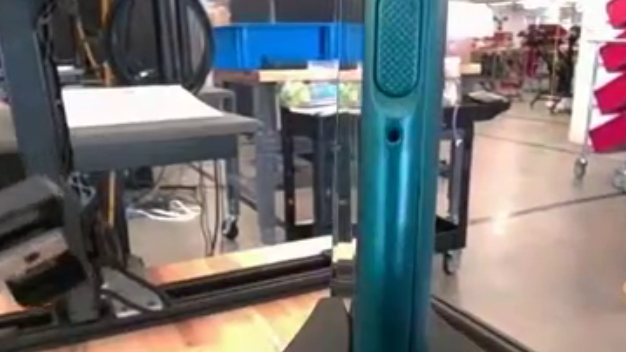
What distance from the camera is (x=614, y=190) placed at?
408.4 cm

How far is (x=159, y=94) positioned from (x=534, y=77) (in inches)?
159.78

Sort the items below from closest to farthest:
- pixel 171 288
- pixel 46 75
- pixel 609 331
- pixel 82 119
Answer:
pixel 46 75
pixel 171 288
pixel 82 119
pixel 609 331

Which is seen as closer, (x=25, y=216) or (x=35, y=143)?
(x=25, y=216)

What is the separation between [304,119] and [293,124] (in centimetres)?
7.4

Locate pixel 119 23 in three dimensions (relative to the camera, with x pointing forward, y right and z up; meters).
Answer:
(1.447, -0.479, 0.375)

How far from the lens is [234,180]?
315.4cm

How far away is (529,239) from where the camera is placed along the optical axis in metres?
3.19

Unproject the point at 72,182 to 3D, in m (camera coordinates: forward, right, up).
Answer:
(0.556, -0.234, -0.007)

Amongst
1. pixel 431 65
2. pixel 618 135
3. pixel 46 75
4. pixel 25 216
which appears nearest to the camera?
pixel 431 65

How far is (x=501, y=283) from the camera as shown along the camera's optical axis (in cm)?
262.0

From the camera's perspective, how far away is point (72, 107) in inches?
42.83

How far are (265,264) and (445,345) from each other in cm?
71.0

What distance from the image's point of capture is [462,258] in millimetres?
2925

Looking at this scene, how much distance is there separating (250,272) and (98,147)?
0.35 m

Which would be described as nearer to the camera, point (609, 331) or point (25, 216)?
point (25, 216)

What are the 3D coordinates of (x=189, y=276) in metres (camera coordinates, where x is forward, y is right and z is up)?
(0.745, -0.164, -0.134)

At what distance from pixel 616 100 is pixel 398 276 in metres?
4.12

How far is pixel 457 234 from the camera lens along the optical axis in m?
2.77

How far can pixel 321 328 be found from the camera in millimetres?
85

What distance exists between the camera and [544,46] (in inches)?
180.92

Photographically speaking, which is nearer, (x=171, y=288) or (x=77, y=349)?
(x=77, y=349)

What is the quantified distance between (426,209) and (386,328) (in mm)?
16
